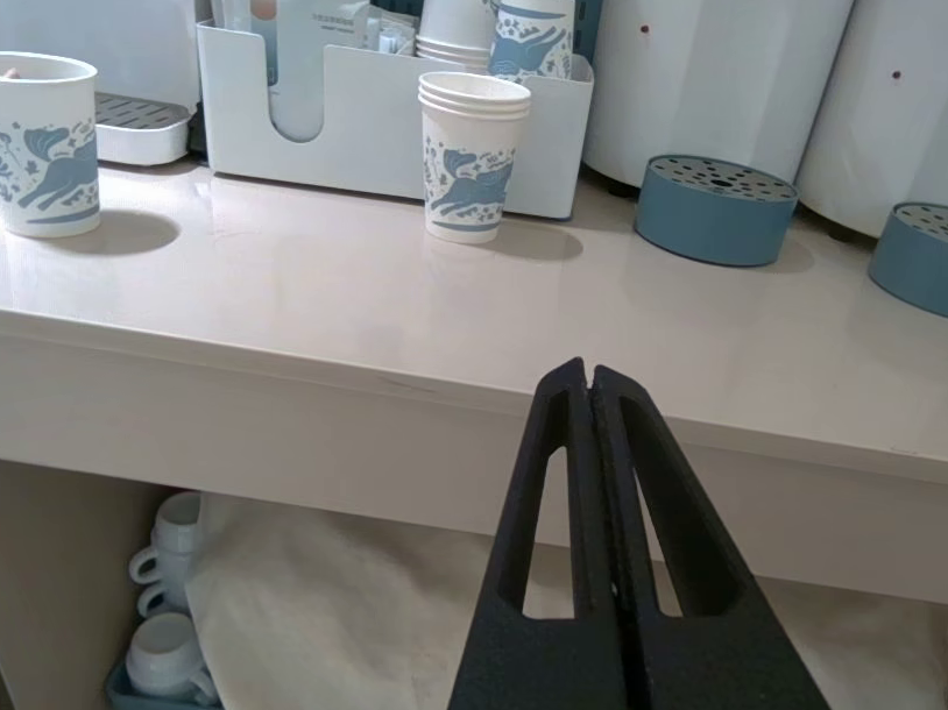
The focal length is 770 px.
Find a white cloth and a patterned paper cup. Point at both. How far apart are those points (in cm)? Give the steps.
White cloth: pixel (383, 680), depth ≈ 67.0 cm
Patterned paper cup: pixel (28, 141), depth ≈ 40.8 cm
Offset across the image ≈ 40.6 cm
Depth offset = 67.0 - 40.8 = 26.2 cm
Straight-line distance = √(offset across the image² + depth offset²) = √(40.6² + 26.2²) = 48.3 cm
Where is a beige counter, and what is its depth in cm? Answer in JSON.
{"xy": [523, 329], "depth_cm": 43.3}
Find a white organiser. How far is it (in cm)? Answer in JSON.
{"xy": [337, 121], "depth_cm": 55.0}
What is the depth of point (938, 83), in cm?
56.8
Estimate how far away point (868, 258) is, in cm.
63.2
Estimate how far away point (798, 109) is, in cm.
62.5
